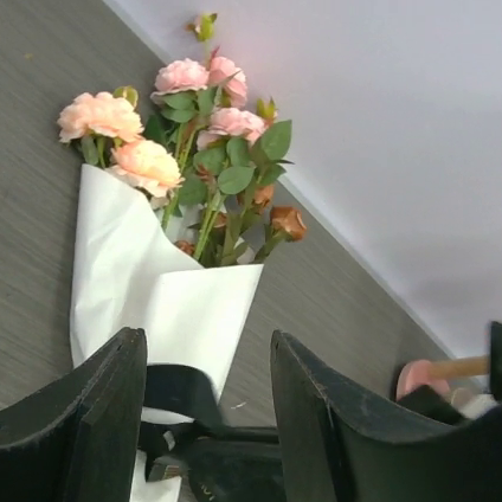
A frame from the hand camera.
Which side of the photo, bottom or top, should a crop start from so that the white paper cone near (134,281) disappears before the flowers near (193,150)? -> bottom
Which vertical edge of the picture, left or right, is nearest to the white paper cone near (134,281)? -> left
